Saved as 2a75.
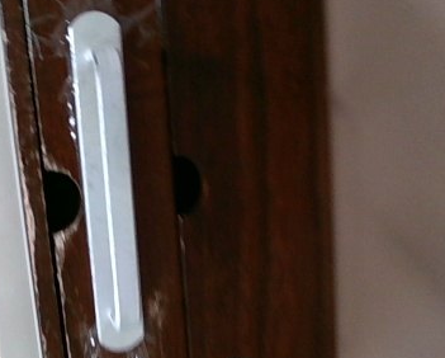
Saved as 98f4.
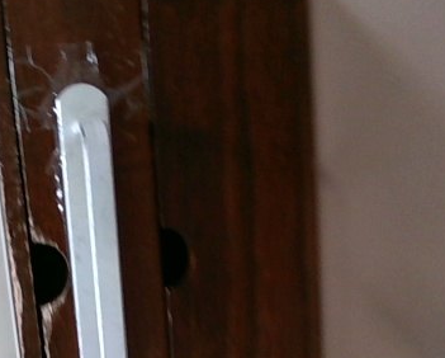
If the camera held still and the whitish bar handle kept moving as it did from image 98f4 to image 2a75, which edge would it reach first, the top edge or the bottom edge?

the top edge

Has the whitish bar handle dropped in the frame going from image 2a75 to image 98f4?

yes

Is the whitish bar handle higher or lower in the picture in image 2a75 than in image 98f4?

higher

